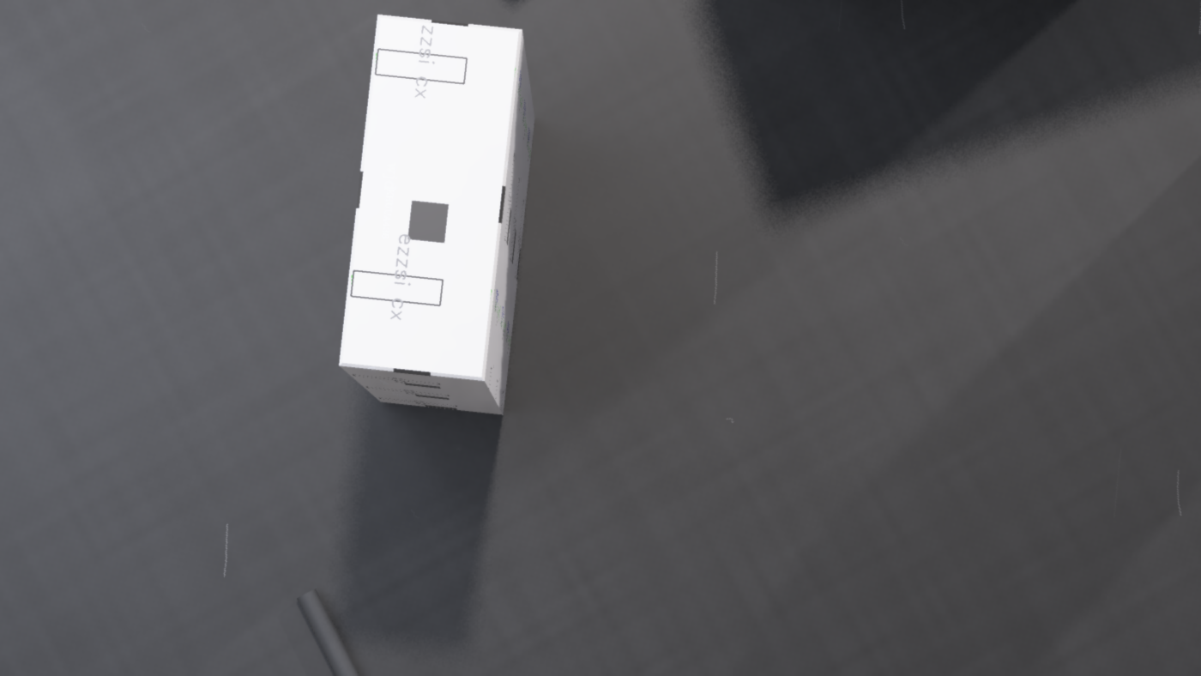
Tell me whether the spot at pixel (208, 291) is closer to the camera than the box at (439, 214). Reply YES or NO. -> NO
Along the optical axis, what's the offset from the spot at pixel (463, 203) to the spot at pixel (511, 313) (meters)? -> Approximately 0.148 meters.
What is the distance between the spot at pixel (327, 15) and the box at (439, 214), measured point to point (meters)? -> Estimated: 0.190 meters.
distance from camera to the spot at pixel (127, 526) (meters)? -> I'd estimate 1.064 meters.
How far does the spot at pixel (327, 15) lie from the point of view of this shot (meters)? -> I'd estimate 1.075 meters.
